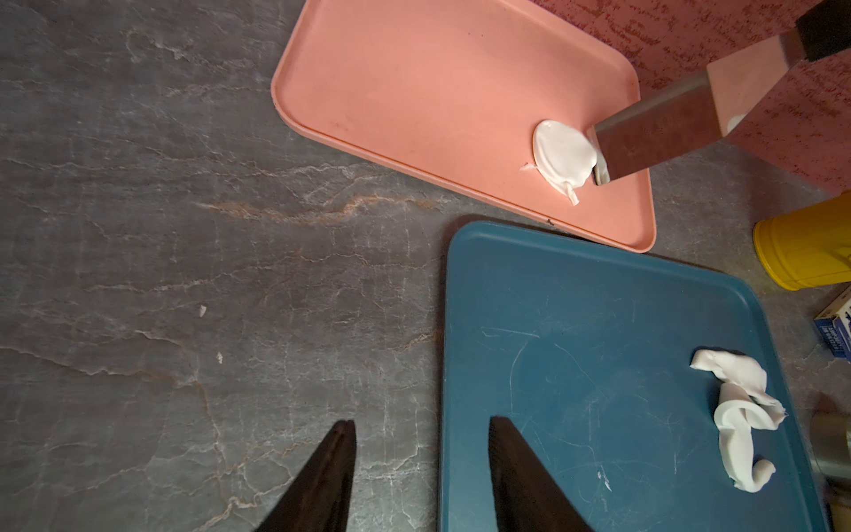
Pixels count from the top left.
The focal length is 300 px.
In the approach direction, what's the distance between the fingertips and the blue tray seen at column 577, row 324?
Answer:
14.5 centimeters ahead.
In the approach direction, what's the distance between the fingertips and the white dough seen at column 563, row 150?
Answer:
26.7 centimeters ahead.
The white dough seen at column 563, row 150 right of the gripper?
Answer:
yes
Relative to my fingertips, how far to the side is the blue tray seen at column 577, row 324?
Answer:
Just about 13.4 centimeters to the right.
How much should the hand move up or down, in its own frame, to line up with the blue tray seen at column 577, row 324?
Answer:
Shift 7.2 centimeters down.
